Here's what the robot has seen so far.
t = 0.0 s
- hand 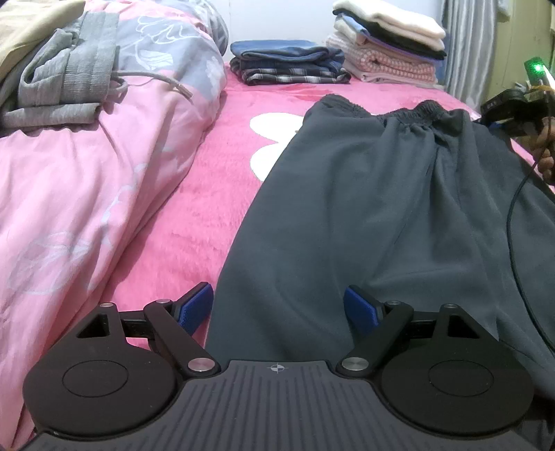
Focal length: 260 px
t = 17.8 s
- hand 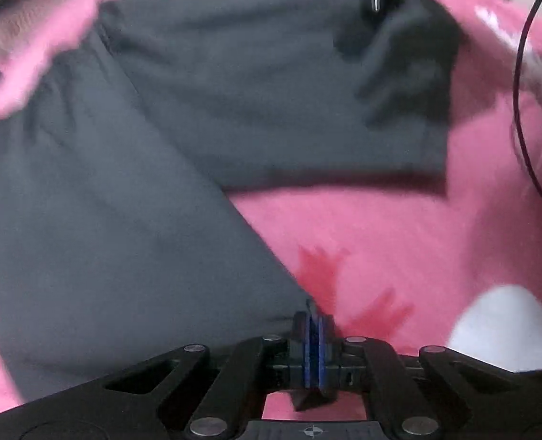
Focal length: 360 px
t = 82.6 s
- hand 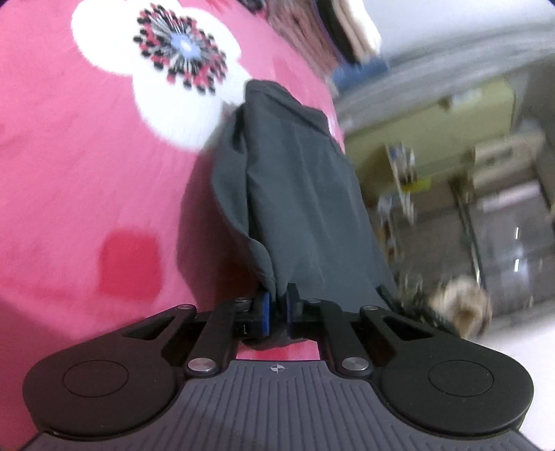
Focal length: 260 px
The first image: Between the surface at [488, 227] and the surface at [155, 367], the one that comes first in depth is the surface at [155, 367].
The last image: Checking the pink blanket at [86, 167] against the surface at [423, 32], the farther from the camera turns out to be the surface at [423, 32].
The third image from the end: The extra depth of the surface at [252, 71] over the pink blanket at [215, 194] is 247 mm.
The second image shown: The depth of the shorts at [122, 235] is 227 mm.
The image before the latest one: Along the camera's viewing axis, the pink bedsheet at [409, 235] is 198 mm out.
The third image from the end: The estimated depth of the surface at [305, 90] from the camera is 442 mm.
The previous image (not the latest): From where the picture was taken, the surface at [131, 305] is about 205 mm away.
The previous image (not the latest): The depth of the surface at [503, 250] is 182 mm.
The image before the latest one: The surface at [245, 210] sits 229 mm from the camera.
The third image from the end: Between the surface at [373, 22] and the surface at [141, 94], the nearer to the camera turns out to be the surface at [141, 94].
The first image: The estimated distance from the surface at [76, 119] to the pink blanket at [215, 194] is 143 mm.
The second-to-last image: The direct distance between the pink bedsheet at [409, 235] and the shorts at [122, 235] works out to 183 mm.
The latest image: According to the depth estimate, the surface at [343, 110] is 1536 mm from the camera.
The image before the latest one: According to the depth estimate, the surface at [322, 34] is 277 mm from the camera.
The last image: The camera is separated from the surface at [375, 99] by 1429 mm.
